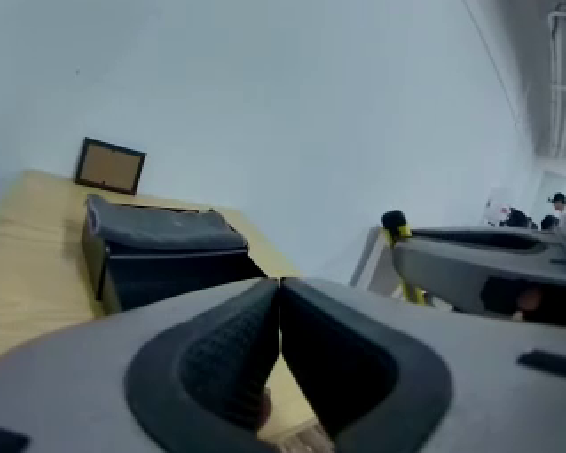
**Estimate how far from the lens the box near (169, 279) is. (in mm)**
400 millimeters

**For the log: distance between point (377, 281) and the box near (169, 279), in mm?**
1451 millimeters

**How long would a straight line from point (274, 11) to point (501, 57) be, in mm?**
2303 millimeters

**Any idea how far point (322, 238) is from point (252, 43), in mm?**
798 millimeters

